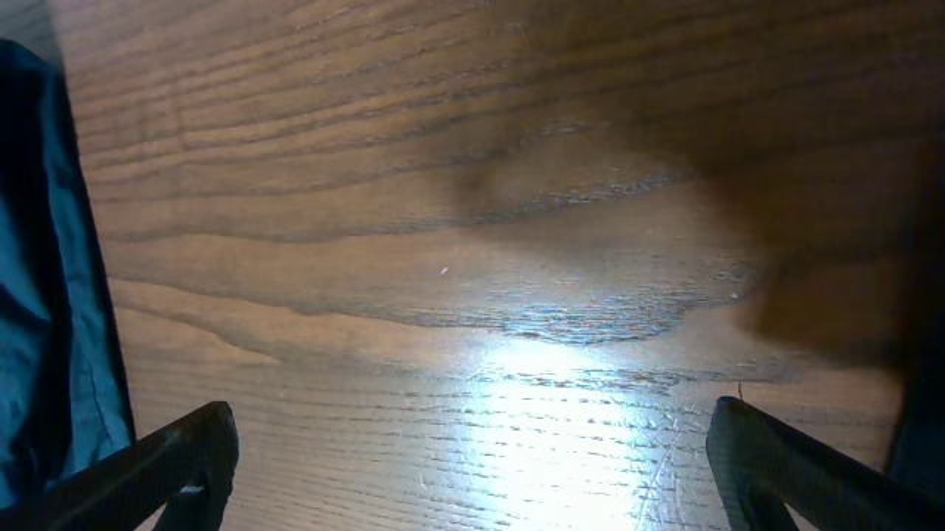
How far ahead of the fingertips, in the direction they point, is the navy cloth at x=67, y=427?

12.2 centimetres

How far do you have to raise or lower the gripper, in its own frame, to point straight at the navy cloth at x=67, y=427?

down: 11.4 centimetres

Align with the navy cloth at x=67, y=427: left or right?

left

